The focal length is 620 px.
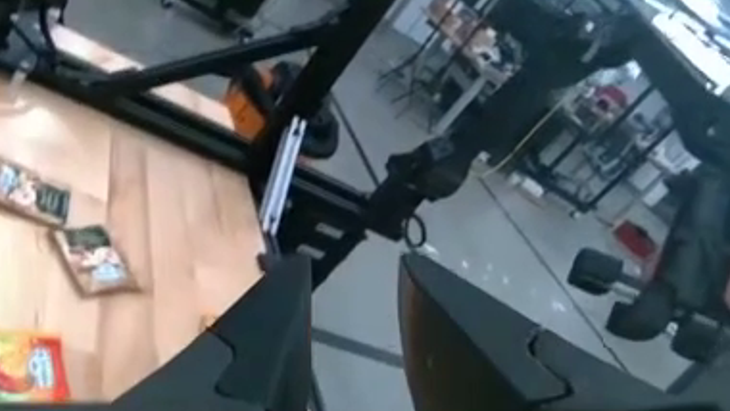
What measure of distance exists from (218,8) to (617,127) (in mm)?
3567

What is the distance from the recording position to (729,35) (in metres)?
4.995

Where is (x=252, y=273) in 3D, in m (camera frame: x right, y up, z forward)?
(-0.122, -0.073, 0.665)

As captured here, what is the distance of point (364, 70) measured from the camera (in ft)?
17.575

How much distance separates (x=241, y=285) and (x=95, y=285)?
172 mm

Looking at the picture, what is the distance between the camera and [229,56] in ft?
2.343

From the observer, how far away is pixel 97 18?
9.666 feet

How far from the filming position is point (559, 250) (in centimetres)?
518.3

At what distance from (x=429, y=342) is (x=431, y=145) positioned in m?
0.846

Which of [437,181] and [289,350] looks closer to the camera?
[289,350]

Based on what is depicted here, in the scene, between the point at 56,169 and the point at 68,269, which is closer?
the point at 68,269

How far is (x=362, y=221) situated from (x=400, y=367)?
1611 mm

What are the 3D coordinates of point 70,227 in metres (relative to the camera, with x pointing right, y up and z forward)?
(-0.261, -0.020, 0.527)

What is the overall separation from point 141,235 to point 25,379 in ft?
0.700

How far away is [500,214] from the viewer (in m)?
4.945

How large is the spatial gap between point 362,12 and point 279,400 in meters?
0.711

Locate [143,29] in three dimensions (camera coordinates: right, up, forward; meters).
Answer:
(-1.193, 0.943, 3.190)

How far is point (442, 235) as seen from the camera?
12.393ft

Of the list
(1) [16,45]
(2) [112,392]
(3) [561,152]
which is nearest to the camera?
(2) [112,392]

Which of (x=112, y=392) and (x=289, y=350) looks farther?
(x=112, y=392)

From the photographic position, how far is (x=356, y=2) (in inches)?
28.54

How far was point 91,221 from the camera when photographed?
550 millimetres

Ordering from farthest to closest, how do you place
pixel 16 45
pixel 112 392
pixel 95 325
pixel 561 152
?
pixel 561 152
pixel 16 45
pixel 95 325
pixel 112 392
